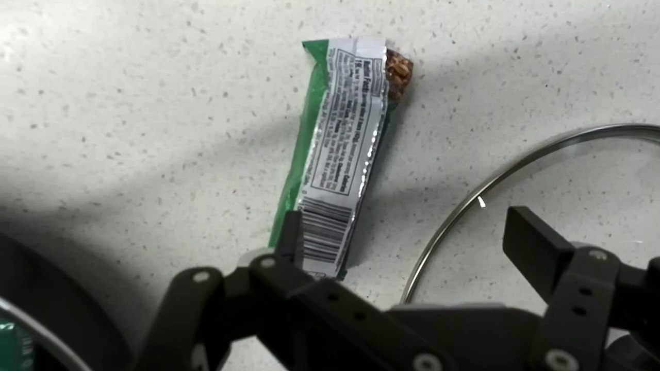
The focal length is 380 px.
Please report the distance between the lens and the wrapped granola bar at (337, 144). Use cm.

17.7cm.

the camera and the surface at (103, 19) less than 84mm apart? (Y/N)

N.

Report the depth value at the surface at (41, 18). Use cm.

16.2cm.

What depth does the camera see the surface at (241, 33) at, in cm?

17.9cm.

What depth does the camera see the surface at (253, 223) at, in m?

0.206m.

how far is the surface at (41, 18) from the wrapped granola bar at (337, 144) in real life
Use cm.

13.9cm.

